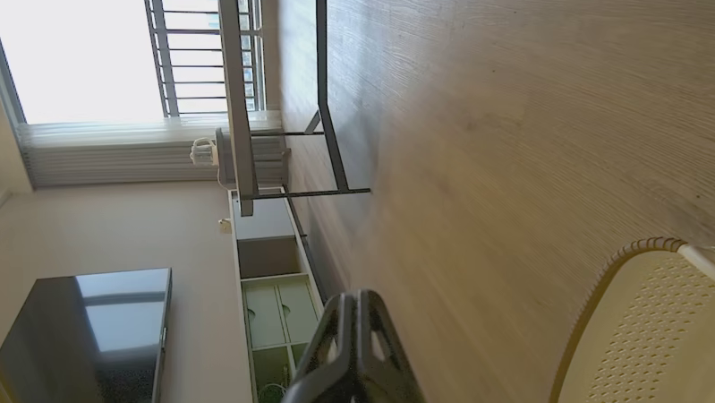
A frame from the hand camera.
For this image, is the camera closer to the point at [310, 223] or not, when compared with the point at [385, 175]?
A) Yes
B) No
B
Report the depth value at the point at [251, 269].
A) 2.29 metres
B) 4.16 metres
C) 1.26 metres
A
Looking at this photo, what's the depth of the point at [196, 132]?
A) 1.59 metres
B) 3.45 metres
B
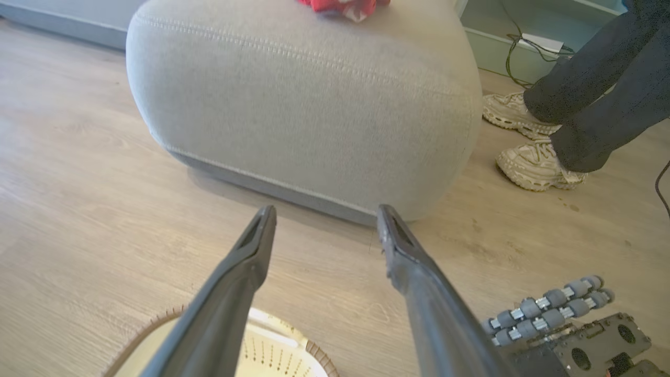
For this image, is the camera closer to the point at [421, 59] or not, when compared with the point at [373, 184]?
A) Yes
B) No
A
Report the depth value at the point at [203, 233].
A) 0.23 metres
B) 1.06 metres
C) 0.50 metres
C
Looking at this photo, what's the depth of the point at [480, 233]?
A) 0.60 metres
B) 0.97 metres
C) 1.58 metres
A
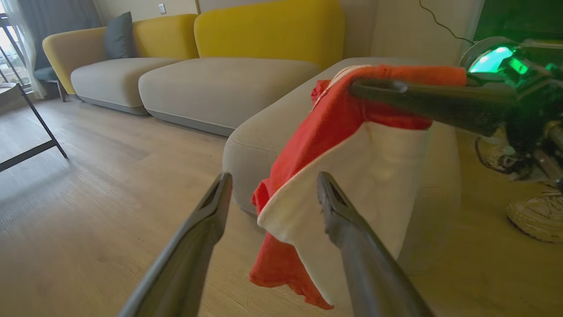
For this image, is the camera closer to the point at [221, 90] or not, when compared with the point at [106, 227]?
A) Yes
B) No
B
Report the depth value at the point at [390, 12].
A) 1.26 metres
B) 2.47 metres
A
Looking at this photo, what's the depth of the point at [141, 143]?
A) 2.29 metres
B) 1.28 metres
B
